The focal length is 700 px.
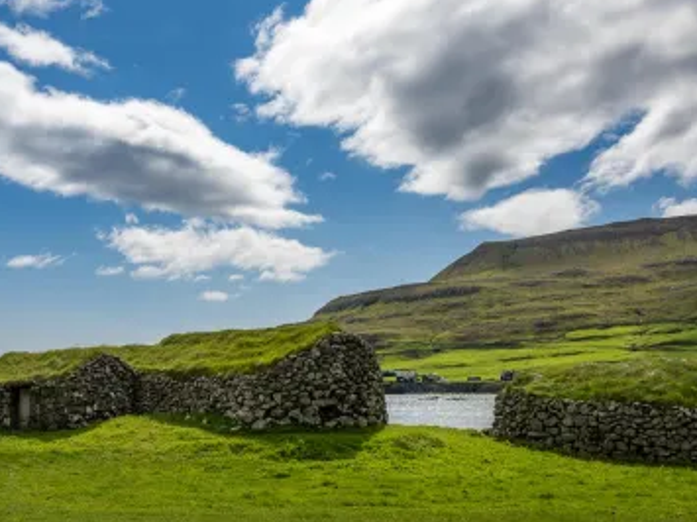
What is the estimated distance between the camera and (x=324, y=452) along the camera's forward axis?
30.4 meters

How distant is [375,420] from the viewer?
37.0 meters

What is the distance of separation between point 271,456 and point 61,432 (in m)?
16.3

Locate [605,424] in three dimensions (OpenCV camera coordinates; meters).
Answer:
(11.97, 7.80, 33.29)

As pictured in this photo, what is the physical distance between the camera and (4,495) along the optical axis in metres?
23.3

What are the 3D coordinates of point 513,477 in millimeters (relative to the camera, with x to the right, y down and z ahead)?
(6379, 8541, 27231)

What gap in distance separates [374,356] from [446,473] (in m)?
11.8

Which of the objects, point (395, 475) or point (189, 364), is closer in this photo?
point (395, 475)

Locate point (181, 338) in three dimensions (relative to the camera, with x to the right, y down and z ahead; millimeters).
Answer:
(-12159, 5734, 49447)

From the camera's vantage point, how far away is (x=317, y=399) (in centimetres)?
3550

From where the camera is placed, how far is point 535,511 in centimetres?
2130

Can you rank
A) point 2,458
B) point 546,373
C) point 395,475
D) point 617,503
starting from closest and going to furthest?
point 617,503
point 395,475
point 2,458
point 546,373

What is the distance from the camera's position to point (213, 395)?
38475 mm

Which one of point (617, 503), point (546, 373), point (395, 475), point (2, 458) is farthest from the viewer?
point (546, 373)

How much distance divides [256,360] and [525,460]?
15.1m

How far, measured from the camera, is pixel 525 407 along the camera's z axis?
37.1 meters

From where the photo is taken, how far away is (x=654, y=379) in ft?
112

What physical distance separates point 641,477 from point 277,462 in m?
14.5

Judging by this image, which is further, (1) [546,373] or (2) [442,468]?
(1) [546,373]

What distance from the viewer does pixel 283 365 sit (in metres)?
36.2

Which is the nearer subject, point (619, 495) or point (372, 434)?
point (619, 495)

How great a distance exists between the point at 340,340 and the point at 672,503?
732 inches

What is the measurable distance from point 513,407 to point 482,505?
53.5ft
